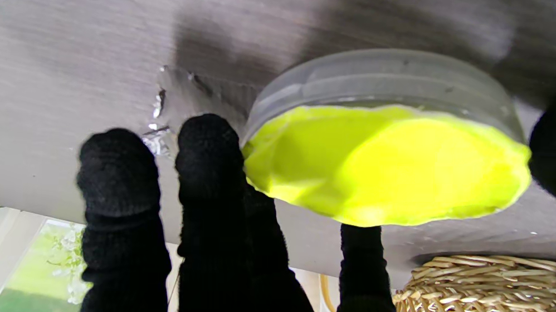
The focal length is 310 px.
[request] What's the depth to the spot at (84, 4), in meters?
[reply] 0.078 m
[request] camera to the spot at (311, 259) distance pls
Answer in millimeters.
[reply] 403 mm
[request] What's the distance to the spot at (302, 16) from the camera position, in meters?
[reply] 0.073 m
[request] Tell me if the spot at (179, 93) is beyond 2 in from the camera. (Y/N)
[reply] Y
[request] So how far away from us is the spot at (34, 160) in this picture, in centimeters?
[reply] 21.1 cm
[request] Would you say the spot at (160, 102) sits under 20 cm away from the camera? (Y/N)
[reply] Y
